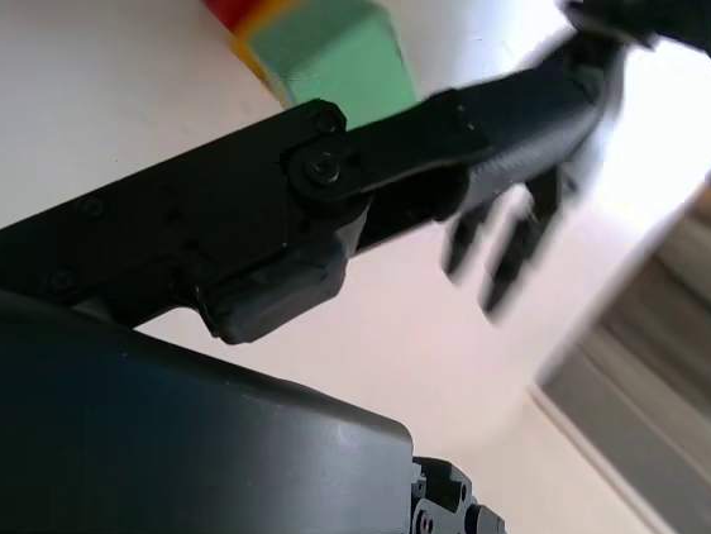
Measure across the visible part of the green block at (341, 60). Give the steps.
Actual size: about 6.3 cm
Endpoints: (272, 87), (398, 39)
Size in pixels = sqrt((398 - 272)^2 + (87 - 39)^2) = 135 px
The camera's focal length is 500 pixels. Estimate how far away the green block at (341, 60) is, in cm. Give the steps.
Distance from the camera = focal length * actual size / size in pixels = 500 * 6.3 / 135 = 23.3 cm
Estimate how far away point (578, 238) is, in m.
0.574
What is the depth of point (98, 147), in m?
0.290
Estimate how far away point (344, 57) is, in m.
0.223
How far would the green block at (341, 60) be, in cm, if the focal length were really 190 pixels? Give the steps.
Distance from the camera = focal length * actual size / size in pixels = 190 * 6.3 / 135 = 8.9 cm
